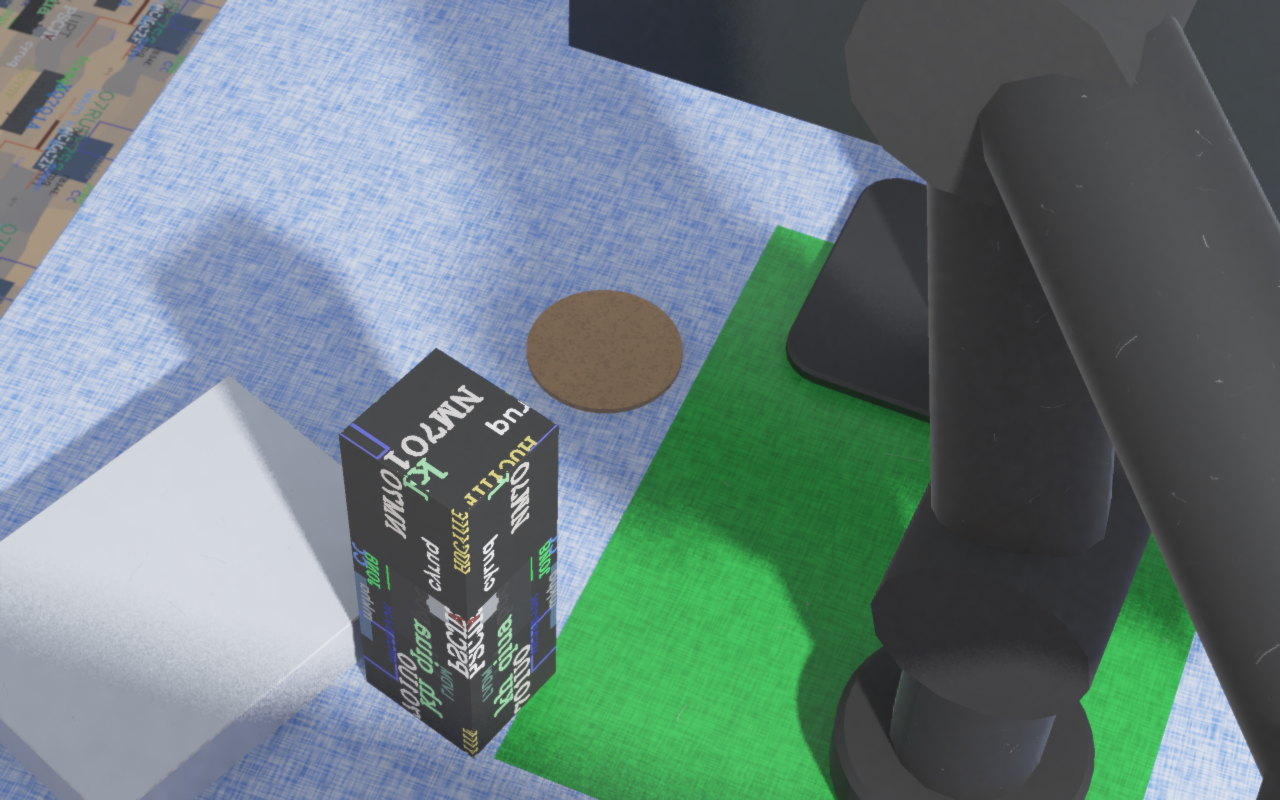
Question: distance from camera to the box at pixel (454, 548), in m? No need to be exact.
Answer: Estimated at 0.95 m.

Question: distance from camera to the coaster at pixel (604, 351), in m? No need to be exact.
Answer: Estimated at 1.24 m.

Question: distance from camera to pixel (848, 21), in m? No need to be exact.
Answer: Estimated at 1.14 m.

